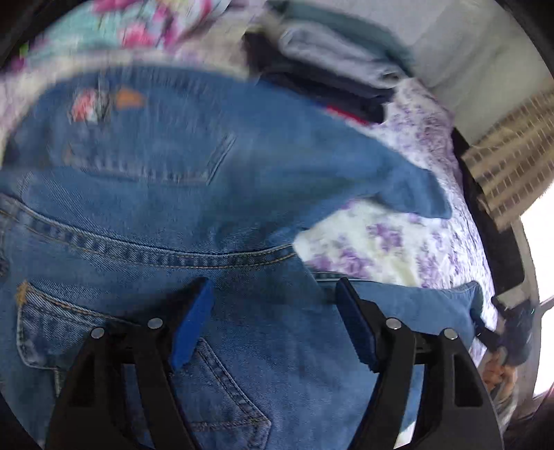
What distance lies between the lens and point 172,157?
0.12m

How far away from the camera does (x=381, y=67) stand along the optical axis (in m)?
0.24

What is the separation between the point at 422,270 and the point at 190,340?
254 mm

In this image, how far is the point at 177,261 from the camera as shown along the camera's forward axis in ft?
0.34

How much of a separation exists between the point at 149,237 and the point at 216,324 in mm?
58

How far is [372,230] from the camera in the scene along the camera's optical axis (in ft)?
0.66

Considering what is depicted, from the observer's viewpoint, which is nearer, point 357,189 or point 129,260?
point 129,260

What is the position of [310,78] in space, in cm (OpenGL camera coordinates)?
(4.8, 20.0, -23.1)

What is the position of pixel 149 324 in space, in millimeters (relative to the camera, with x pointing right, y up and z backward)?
(-47, -36, -64)

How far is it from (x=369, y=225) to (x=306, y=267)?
0.346 feet

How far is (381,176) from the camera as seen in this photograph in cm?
23.7

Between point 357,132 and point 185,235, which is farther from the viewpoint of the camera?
point 357,132

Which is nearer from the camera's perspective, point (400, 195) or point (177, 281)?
point (177, 281)

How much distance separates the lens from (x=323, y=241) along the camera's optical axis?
164 mm

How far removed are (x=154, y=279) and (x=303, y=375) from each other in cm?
9.8

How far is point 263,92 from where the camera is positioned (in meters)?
0.19

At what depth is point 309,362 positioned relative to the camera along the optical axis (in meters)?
0.11
